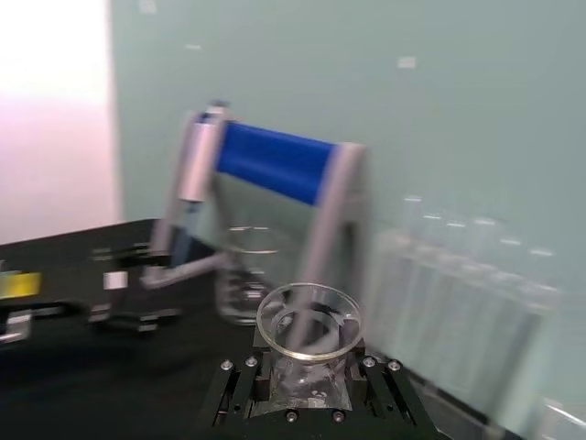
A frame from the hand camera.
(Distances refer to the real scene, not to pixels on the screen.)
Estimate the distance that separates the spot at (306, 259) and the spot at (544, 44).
Around 11.3 inches.

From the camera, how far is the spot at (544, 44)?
Around 12.1 inches.

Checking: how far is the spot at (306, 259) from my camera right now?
Around 14.9 inches.

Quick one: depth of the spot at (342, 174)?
Around 14.1 inches.

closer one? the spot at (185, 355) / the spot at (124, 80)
The spot at (185, 355).

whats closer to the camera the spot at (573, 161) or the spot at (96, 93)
The spot at (573, 161).

